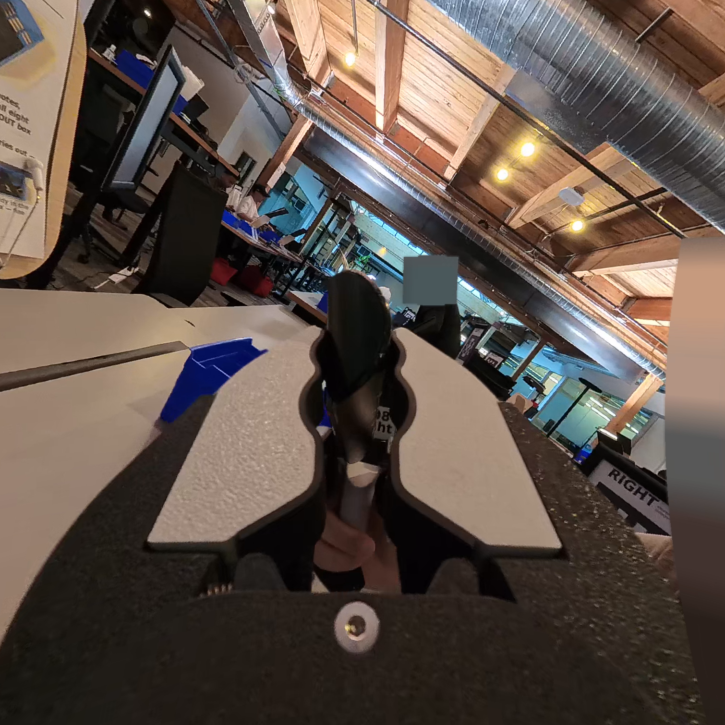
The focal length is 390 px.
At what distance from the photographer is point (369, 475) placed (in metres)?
0.260

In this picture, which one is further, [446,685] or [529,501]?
[529,501]

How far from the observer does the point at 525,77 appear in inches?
89.97

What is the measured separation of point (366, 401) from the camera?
12.6 cm

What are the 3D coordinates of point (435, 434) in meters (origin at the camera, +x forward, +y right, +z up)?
(0.085, 0.016, -0.016)

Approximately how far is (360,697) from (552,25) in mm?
2820

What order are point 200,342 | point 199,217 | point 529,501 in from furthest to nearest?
point 199,217
point 200,342
point 529,501

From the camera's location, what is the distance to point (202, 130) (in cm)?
279.3

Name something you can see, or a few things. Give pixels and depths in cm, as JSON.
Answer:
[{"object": "black remote", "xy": [356, 319], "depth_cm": 11.8}]

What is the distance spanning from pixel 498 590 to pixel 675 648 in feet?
0.074

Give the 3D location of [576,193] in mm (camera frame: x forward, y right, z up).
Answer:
(3886, 2168, 1711)

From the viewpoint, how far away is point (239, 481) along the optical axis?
0.073m

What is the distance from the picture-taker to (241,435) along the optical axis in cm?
8.3

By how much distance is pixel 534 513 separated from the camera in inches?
2.72

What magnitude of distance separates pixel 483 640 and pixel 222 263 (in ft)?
16.331

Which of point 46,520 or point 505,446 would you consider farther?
point 46,520

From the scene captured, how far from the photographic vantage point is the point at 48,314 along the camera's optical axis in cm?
53.6

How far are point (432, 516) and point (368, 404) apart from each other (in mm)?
62
